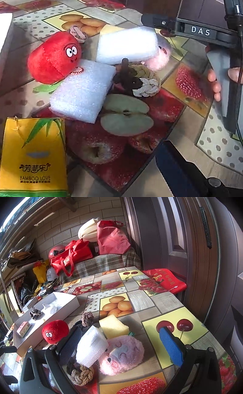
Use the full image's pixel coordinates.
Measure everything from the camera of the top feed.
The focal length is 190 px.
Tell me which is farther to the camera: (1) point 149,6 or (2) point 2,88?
(1) point 149,6

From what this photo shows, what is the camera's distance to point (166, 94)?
0.256 meters

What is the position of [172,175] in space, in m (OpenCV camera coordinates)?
(0.028, 0.040, 0.092)

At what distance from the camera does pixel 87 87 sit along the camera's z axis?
0.198m

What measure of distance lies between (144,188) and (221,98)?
155mm

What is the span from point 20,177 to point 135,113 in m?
0.142

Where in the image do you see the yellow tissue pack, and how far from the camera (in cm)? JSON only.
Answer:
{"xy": [34, 160], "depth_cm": 12.2}

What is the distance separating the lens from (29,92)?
200 mm

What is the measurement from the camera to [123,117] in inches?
8.18

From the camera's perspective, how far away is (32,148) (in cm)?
12.7

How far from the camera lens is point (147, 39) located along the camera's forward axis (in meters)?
0.243

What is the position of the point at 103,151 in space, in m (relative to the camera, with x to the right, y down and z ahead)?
(-0.016, 0.051, 0.174)

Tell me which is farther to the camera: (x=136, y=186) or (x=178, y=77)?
(x=178, y=77)

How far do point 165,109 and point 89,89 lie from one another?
0.333 ft

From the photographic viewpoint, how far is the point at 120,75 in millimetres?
230

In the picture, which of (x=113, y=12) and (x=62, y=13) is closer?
(x=62, y=13)

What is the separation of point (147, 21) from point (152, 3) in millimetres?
390

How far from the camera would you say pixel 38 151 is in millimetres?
128
